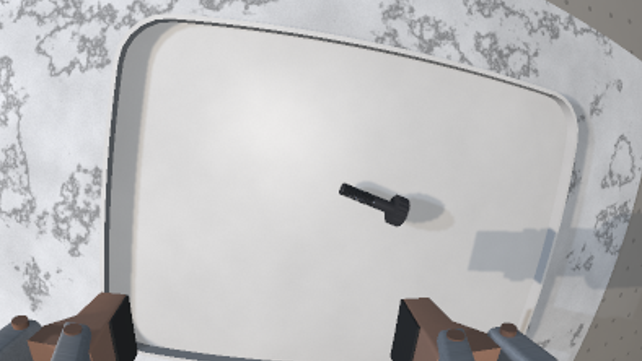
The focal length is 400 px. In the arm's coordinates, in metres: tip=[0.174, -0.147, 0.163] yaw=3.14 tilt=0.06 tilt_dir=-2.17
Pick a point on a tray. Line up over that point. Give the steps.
Tray: pixel (272, 215)
Spot straight below the gripper: (259, 236)
Offset right in the image ≈ 0.006 m
Offset up in the image ≈ 0.010 m
Image right, in the arm's axes = (cos(yaw), sin(yaw)) = (cos(3.14), sin(3.14)) = (-1.000, 0.002)
Image up, in the arm's axes = (-sin(yaw), cos(yaw)) = (-0.002, -1.000)
Move = offset right × image right + offset up × image up = 0.006 × (-1.000, 0.002) + 0.010 × (-0.002, -1.000) = (-0.006, -0.010) m
Goal = tip + move = (0.174, -0.147) + (-0.006, -0.010) = (0.168, -0.157) m
Distance to move = √((-0.006)² + (-0.010)²) = 0.012 m
Lined up before moving (within 0.02 m)? 0.012 < 0.02, so yes
